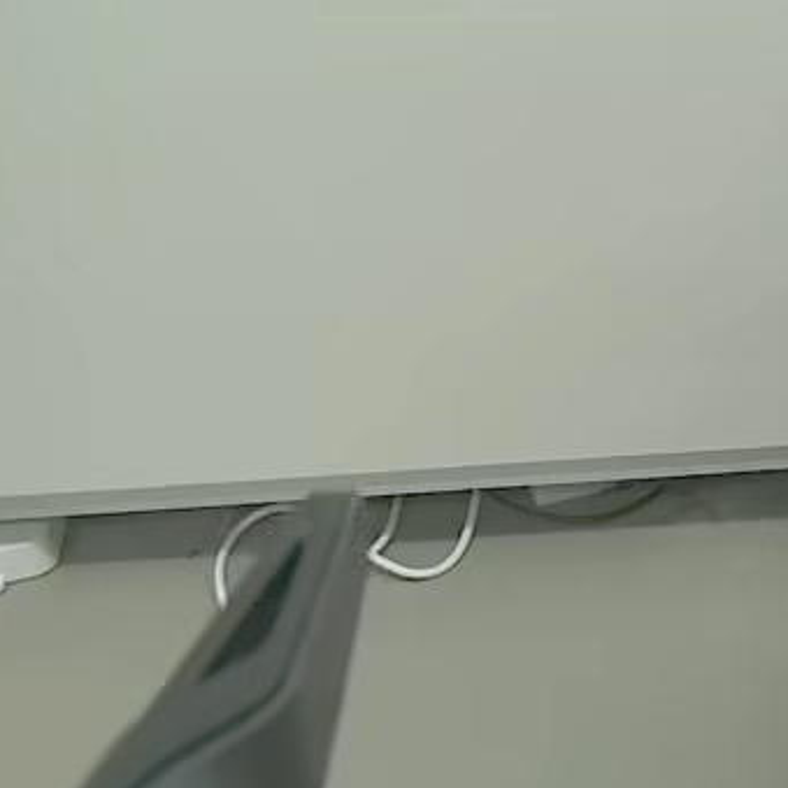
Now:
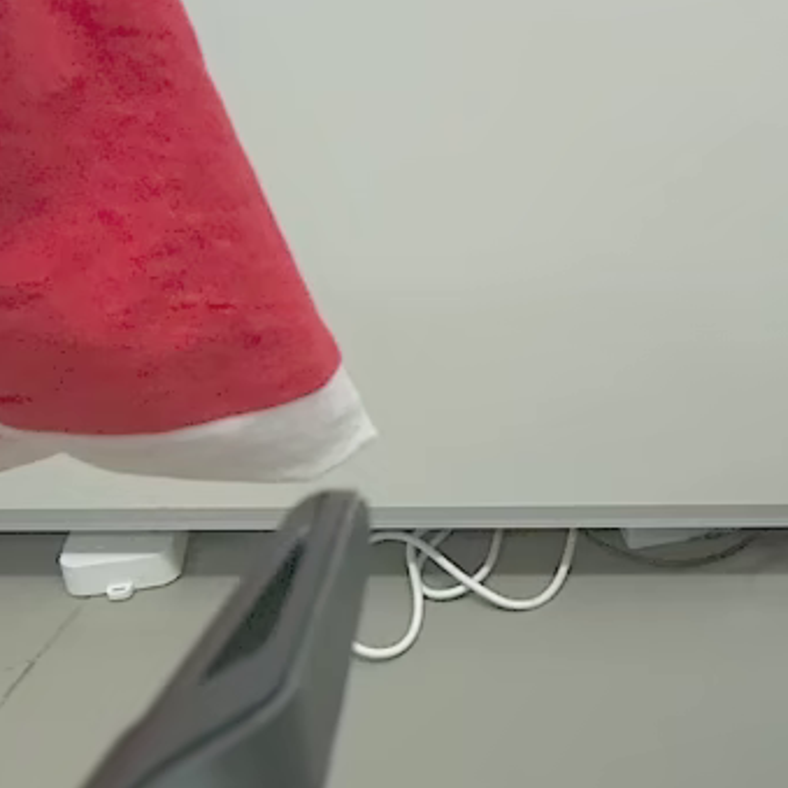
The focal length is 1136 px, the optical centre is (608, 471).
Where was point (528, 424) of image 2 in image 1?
[414, 381]
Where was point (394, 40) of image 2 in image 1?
out of view
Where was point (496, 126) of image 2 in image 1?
[348, 58]
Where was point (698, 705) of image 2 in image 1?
[611, 669]
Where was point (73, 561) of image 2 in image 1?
out of view
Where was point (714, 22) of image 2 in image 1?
out of view
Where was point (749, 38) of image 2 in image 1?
out of view
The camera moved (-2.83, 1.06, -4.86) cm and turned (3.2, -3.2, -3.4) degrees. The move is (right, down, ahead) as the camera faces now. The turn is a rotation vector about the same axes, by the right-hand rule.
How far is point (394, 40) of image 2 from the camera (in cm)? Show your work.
Same point in image 1: out of view, so can't triangulate
Depth ≈ 69.5 cm
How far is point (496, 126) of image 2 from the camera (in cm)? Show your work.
Same point in image 1: (348, 58)
Lens distortion: small
With the camera's turn undone = (348, 58) rotated by (-3.2, 3.2, 3.4) degrees = (440, 120)
Parallax in x = 440 - 496 = -56 px
Pixels from centre = 440 - 608 = -168 px
Depth = (focal length · move right - pixels from centre · move ahead) / parallax = (1136 · (-2.83) - (-168) · (-4.86)) / (-56) = (-3214.88 - 816.48) / (-56) = -4031.36 / (-56) = 72.0 cm
